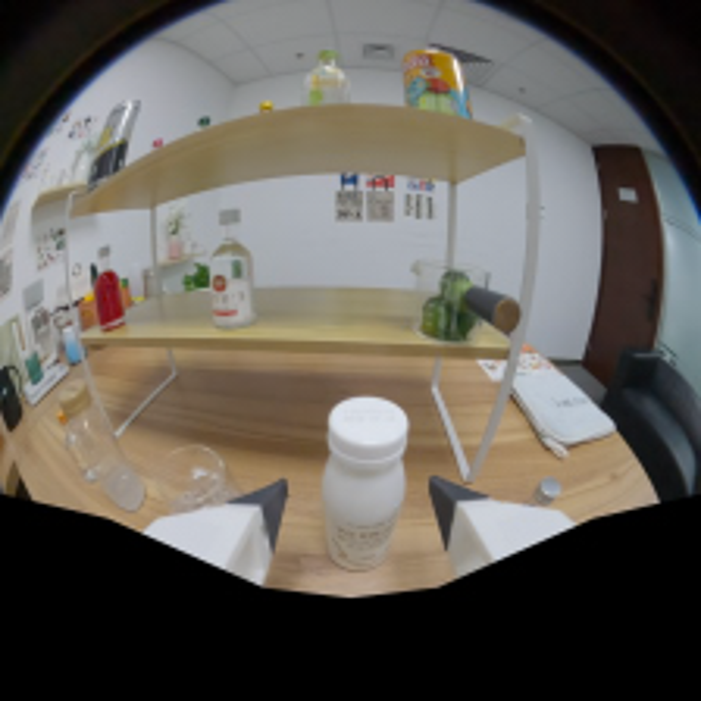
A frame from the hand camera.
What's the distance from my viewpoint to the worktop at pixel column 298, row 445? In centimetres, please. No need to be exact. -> Somewhere near 31 centimetres.
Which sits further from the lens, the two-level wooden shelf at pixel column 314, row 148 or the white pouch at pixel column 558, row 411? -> I'd go with the white pouch.
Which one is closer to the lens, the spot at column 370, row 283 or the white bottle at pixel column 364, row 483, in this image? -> The white bottle at pixel column 364, row 483 is in front.
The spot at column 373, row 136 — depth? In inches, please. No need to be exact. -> Approximately 6 inches.
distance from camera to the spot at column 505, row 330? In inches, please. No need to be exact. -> Depth: 5 inches.
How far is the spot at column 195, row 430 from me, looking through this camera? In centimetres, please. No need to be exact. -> It's roughly 32 centimetres from the lens.
